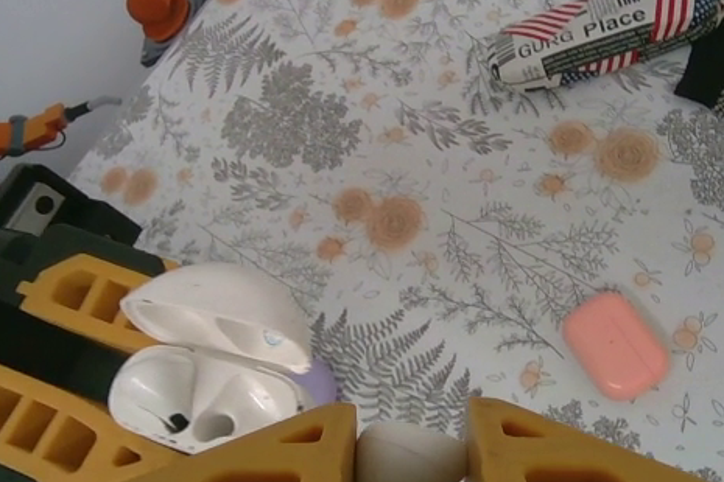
Which side edge of the image is the white charging case near (193, 392) close to, left or right?
Left.

If a marble started at the white charging case near (193, 392) and rolled straight toward the right edge of the photo, would it cross the photo's centre line?
Yes.

